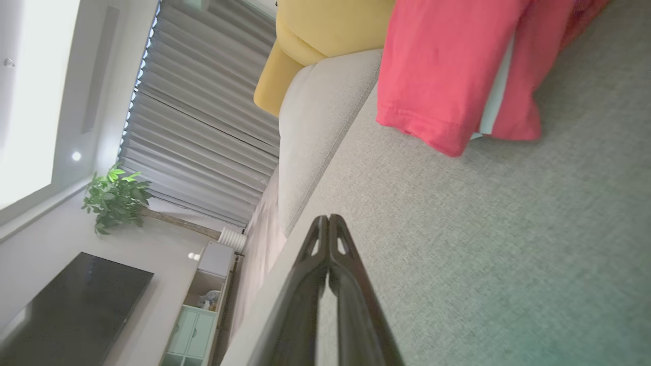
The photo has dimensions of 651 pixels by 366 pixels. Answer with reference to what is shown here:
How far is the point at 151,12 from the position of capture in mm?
2782

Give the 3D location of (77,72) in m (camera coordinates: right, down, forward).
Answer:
(-2.594, -1.362, 2.466)

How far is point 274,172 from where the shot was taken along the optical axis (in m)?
3.851

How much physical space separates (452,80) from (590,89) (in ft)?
0.213

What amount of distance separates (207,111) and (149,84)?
74.2 centimetres

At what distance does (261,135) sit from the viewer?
142.20 inches

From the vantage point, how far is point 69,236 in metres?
2.513

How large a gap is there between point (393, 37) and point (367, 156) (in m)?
0.117

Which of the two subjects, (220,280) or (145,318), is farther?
(220,280)

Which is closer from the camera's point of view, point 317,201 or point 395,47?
point 395,47

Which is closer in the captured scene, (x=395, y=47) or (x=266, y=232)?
(x=395, y=47)

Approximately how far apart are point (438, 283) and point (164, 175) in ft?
14.165

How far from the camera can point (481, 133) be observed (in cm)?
14.4

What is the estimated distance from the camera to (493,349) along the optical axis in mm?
115

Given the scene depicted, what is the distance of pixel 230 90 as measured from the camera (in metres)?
3.294

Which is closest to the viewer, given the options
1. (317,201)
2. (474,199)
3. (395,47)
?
(474,199)

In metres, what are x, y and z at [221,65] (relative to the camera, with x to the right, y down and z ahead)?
(-1.331, -1.757, 3.152)

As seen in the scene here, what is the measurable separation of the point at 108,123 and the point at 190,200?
1.443 meters

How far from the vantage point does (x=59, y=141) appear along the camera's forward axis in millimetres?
2644

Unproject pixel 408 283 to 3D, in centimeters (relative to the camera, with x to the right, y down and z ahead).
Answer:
(5.5, 5.4, 16.7)

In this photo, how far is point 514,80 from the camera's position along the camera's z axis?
0.122 m

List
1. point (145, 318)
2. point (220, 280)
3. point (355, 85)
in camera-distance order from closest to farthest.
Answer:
point (355, 85), point (145, 318), point (220, 280)

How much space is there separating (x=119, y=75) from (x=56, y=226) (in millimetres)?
1917
